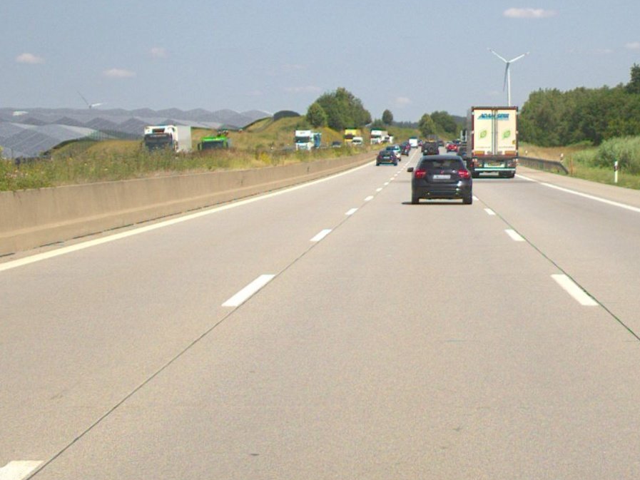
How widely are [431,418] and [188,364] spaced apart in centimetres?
375

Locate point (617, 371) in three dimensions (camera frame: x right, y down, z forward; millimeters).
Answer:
(2065, 906, 16944)

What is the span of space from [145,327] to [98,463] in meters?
8.90

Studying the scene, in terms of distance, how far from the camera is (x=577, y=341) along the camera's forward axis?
19301mm

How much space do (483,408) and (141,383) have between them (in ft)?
8.72

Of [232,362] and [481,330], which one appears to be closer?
[232,362]

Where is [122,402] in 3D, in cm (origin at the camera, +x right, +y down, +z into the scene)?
(-118, 97, 1482)

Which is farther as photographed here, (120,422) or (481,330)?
(481,330)

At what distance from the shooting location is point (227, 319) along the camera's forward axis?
71.9 feet

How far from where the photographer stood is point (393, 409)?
14.4 metres

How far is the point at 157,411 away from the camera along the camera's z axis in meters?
14.3

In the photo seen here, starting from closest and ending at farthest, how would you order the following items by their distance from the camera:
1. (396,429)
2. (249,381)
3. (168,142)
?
(396,429)
(249,381)
(168,142)

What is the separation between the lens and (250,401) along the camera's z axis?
1491 centimetres

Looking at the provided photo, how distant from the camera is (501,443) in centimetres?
1277

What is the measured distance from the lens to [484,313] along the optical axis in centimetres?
2284

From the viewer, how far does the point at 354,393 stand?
15418 millimetres

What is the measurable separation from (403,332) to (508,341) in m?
1.18

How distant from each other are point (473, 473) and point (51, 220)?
2740cm

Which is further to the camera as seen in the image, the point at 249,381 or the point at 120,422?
the point at 249,381

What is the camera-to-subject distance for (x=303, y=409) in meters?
14.4

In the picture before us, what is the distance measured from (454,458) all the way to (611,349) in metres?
6.77

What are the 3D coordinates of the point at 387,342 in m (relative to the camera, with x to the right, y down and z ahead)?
(0.54, 0.80, 19.29)

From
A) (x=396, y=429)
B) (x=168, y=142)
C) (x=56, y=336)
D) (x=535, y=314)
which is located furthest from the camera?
(x=168, y=142)
